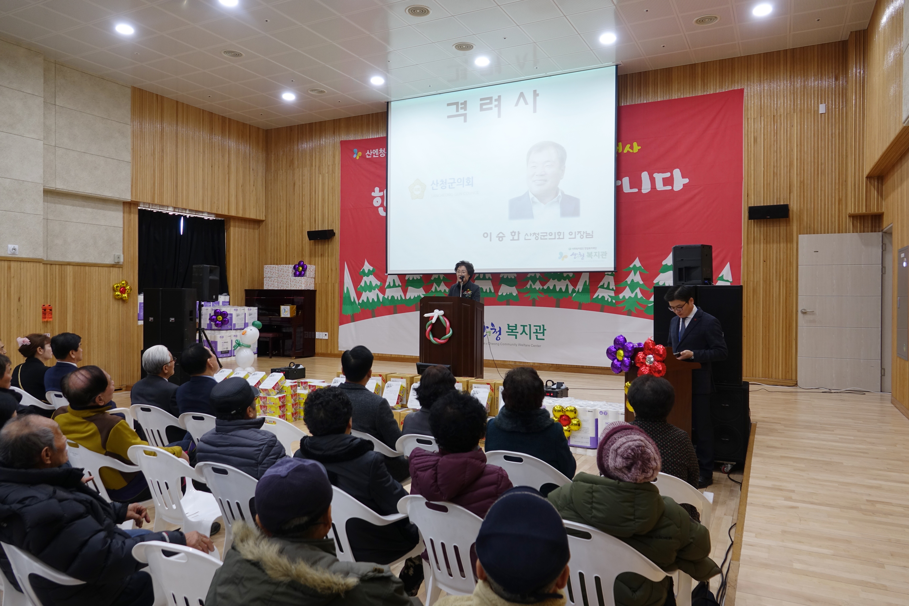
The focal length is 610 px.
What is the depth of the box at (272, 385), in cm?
770.0
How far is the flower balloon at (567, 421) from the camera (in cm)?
614.9
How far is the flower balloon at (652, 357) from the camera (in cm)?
472.0
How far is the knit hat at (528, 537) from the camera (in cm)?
141.0
